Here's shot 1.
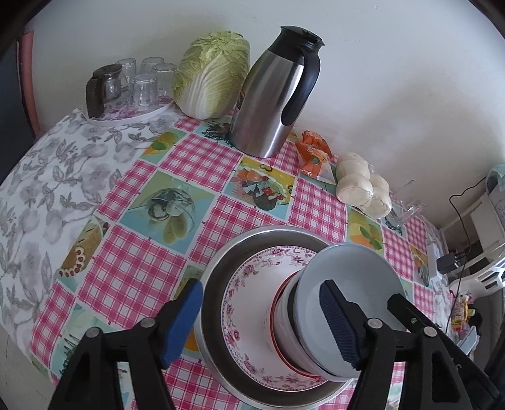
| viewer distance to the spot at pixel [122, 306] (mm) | 198 |
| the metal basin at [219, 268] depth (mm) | 214 |
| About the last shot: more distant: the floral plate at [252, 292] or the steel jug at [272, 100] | steel jug |
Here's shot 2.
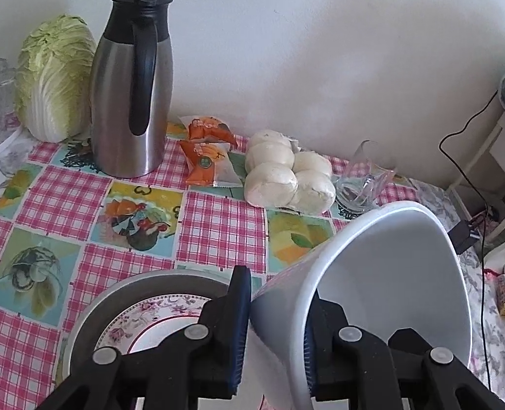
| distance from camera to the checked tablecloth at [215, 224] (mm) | 437 |
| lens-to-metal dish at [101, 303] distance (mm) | 265 |
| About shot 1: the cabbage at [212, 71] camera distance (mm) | 326 |
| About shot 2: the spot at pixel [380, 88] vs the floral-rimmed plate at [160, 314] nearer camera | floral-rimmed plate at [160, 314] |
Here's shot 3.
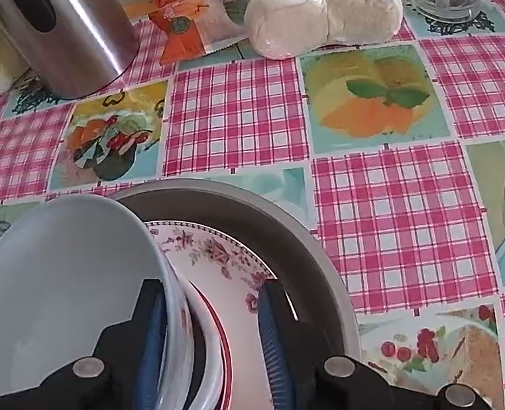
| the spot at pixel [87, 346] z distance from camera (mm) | 156 |
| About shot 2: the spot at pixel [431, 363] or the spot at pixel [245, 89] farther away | spot at pixel [245, 89] |
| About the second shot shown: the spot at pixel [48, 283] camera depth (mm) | 304 |
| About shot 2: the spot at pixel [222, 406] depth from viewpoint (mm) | 249 |
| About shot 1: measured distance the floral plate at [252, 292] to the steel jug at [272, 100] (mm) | 313 |
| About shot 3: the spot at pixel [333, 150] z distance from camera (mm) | 316 |
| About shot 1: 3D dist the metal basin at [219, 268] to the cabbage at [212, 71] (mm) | 344 |
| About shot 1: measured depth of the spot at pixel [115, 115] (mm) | 374 |
